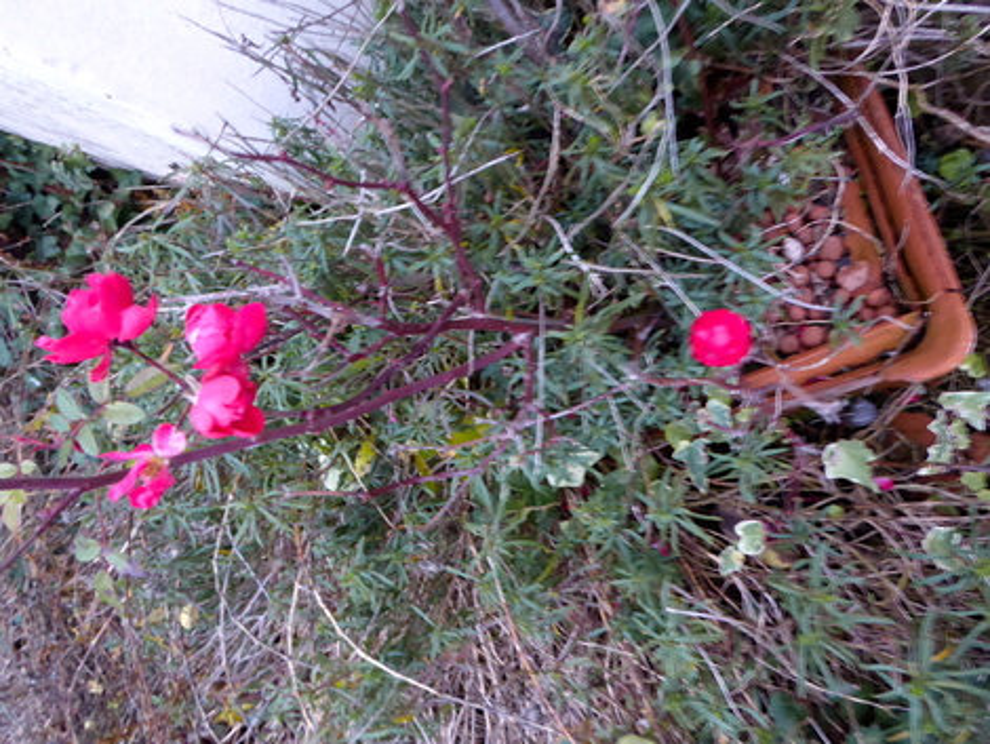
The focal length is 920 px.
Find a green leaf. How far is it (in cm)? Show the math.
Position in the image: (944, 441)
Opposite edges: (927, 475), (955, 420)
Size in pixels = √((955 − 927)² + (475 − 420)²) = 62 px
True size ≈ 3.7 cm
Distance = focal length × true size / size in pixels = 920 × 3.7 / 62 = 54.9 cm
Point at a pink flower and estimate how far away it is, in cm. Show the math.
Position in the image: (97, 323)
Opposite edges: (49, 361), (133, 294)
Size in pixels = √((133 − 49)² + (361 − 294)²) = 107 px
True size ≈ 5.4 cm
Distance = focal length × true size / size in pixels = 920 × 5.4 / 107 = 46.4 cm
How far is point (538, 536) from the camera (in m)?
0.67
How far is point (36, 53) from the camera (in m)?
0.62
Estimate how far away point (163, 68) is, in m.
0.66
